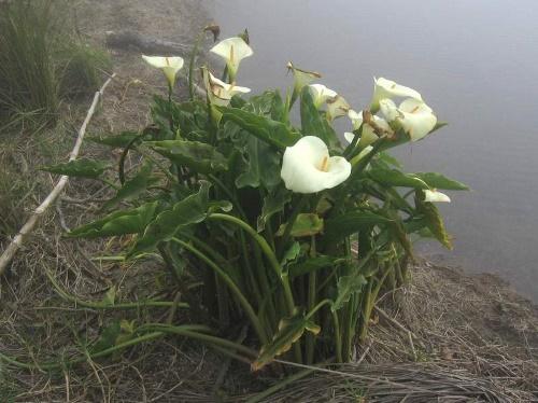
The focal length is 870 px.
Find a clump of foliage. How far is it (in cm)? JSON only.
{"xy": [272, 208], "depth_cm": 138.0}
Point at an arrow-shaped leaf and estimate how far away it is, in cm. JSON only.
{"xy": [179, 218], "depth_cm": 129.5}
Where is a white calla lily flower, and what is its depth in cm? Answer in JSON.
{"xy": [312, 166], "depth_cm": 127.1}
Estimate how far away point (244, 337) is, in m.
1.612
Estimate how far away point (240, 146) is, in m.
1.477
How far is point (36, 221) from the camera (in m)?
1.932
